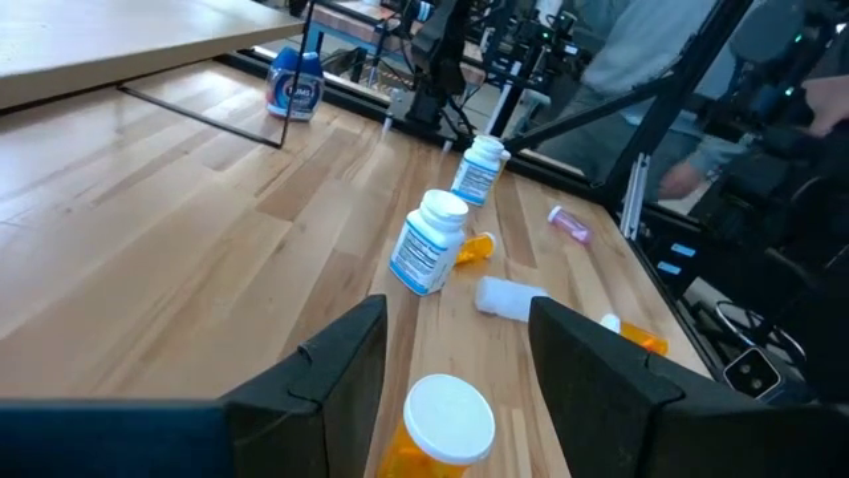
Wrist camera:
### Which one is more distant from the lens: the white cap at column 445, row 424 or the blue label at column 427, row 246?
the blue label

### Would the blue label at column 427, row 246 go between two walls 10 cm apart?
yes

